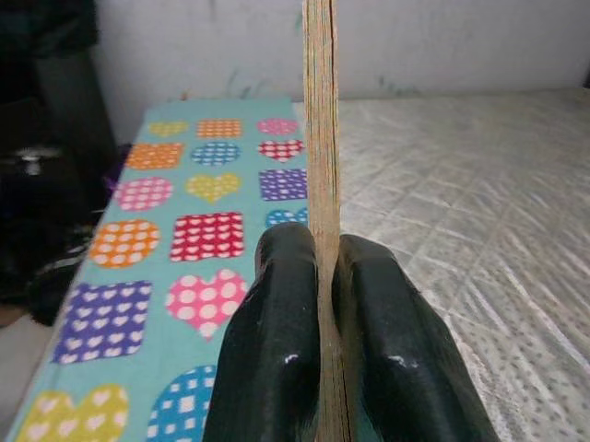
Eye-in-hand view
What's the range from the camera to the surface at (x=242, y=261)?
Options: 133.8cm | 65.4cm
65.4cm

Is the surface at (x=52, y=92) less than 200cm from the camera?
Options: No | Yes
Yes

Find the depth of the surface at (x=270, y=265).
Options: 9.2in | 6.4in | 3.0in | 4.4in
3.0in

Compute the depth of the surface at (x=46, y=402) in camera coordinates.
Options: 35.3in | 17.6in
17.6in

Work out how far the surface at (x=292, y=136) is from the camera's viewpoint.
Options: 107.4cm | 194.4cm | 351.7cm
107.4cm

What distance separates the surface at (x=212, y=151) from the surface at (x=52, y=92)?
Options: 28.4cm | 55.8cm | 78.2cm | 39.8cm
39.8cm

